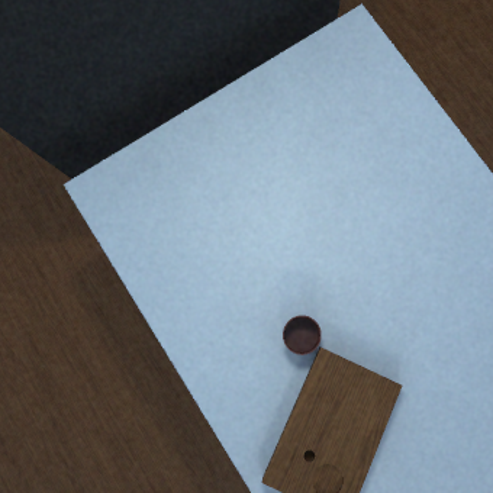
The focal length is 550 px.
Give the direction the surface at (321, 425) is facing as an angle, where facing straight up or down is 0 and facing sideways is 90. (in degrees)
0
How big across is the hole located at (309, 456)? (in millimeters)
17
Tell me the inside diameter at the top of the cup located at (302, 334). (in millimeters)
56
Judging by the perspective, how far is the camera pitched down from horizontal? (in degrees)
80
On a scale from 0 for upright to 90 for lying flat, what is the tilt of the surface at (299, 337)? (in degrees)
90
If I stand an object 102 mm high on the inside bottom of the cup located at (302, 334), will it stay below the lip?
no
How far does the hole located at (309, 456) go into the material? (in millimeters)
22
